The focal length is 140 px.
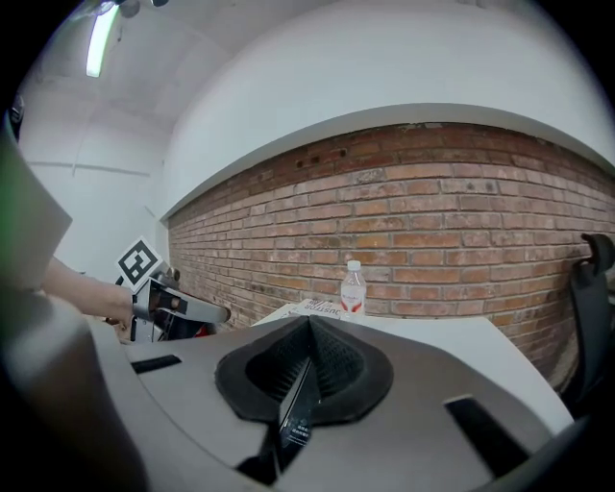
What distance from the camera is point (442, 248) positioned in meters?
0.373

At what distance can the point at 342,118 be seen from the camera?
38.2 centimetres

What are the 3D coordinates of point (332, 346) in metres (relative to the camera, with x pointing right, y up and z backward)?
(0.015, -0.061, -0.077)

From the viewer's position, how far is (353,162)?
499 mm

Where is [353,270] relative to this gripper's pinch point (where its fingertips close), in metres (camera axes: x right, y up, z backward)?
(0.119, -0.010, -0.242)

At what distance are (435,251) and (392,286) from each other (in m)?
0.188

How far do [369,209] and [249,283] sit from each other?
2.372ft

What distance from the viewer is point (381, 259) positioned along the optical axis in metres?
0.470

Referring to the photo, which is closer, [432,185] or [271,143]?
[432,185]

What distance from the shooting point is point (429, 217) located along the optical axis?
15.41 inches

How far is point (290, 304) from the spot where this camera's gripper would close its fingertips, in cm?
59.3

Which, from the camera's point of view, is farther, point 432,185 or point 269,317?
point 269,317

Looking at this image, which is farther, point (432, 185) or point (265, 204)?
point (265, 204)

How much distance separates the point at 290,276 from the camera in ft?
2.130

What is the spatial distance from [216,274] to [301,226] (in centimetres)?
80.0

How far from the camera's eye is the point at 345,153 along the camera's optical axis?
1.673 feet

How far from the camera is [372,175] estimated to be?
47.0 cm

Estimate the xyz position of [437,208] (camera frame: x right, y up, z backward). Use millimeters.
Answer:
(425, 122, -375)

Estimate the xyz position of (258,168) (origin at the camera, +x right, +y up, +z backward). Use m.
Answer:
(-0.270, 0.423, -0.726)

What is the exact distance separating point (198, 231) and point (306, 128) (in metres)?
1.211

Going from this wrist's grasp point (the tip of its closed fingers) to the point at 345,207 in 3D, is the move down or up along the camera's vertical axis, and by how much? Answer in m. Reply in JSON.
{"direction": "up", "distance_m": 0.196}

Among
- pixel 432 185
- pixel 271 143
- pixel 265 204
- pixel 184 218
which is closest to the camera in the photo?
pixel 432 185

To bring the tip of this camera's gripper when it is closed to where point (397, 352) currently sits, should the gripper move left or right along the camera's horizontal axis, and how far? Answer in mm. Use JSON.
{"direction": "right", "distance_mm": 51}

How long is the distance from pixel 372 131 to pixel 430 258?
515 mm

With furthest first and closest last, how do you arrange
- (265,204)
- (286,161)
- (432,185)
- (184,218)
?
(184,218), (265,204), (286,161), (432,185)

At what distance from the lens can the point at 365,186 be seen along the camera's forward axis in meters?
0.485

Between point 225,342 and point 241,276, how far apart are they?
84.8cm
